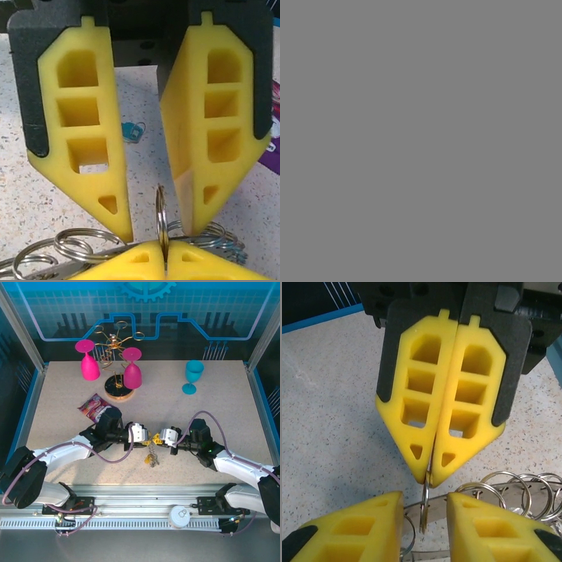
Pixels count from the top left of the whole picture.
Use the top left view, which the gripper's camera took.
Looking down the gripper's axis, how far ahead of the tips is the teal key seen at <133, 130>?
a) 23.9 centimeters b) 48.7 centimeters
a
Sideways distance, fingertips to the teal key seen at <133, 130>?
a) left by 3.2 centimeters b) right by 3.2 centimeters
a
